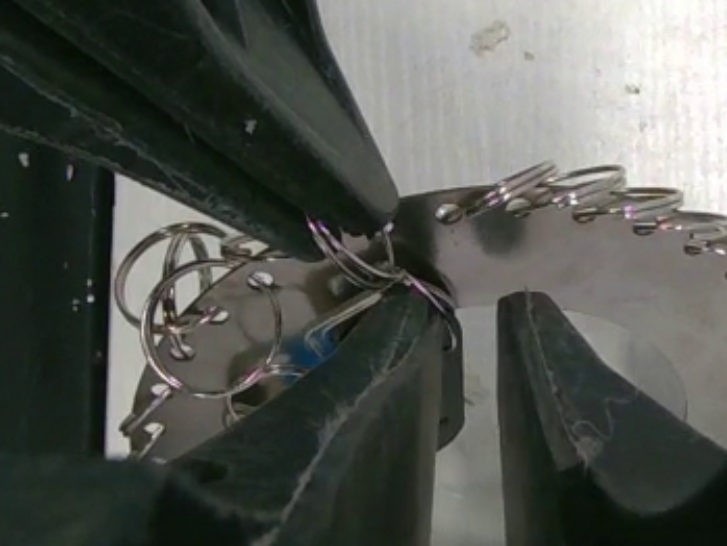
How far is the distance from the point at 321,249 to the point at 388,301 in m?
0.013

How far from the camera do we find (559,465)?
8.2cm

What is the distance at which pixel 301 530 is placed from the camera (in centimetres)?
6.3

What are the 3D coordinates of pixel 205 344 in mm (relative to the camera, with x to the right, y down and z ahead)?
(-27, 12, 164)

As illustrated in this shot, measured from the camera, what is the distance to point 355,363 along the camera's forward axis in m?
0.108

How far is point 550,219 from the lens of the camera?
0.150 m

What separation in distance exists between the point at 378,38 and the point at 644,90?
0.076 metres

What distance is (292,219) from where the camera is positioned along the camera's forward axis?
0.126m

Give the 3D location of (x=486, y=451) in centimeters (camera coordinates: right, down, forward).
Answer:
(3.3, 4.6, 23.8)

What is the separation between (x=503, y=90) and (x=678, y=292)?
0.332 ft

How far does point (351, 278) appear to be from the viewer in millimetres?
150

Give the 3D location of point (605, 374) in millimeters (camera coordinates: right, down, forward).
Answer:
(27, 11, 101)

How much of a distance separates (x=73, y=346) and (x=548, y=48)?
157 millimetres

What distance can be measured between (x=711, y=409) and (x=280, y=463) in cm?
12.3

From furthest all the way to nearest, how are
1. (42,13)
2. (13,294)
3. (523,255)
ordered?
(13,294), (523,255), (42,13)

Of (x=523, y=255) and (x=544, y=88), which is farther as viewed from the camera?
(x=544, y=88)

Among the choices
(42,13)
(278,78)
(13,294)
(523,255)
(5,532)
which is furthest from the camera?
(13,294)

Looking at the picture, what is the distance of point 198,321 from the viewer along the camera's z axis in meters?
0.163

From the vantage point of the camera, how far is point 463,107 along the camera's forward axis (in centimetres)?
24.6

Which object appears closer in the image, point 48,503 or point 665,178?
point 48,503

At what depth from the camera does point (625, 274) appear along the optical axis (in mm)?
158

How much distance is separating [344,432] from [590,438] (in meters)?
0.023

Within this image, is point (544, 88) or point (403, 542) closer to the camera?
point (403, 542)
